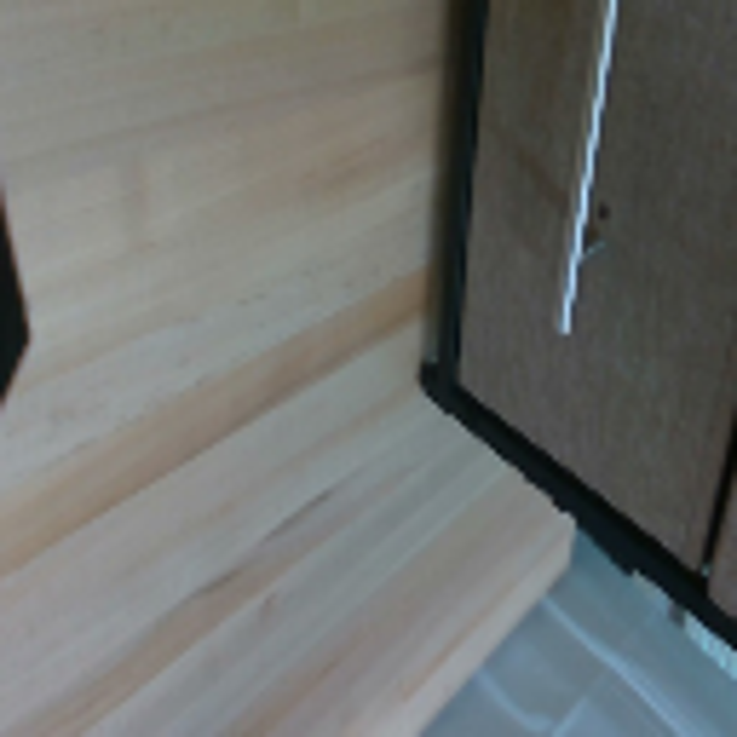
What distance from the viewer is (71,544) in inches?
16.14

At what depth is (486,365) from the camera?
0.535 metres

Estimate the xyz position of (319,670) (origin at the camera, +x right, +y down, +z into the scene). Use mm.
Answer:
(-42, 193, 604)

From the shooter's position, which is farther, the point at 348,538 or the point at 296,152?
the point at 348,538

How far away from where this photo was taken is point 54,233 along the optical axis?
354mm

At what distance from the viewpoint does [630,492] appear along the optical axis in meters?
0.454

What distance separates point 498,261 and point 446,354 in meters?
0.081

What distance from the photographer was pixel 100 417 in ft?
1.311

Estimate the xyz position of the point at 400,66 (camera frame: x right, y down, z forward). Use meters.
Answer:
(0.020, -0.150, 0.475)

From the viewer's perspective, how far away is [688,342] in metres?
0.405

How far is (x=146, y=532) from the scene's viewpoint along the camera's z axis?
44.2 centimetres

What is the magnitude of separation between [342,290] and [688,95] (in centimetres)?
23.2

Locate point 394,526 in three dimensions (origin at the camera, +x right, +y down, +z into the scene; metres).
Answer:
(0.022, 0.106, 0.624)

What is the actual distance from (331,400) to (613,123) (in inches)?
9.28

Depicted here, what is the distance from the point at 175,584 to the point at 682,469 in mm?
321

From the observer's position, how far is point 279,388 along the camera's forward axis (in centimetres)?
48.4

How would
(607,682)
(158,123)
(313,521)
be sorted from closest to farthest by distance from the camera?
(158,123) < (313,521) < (607,682)

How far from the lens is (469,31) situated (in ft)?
1.571

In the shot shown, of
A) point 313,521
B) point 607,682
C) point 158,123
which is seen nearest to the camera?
point 158,123

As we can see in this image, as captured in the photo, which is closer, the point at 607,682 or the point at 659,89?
the point at 659,89

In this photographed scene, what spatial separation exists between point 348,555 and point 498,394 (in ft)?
0.535

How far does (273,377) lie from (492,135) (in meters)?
0.194
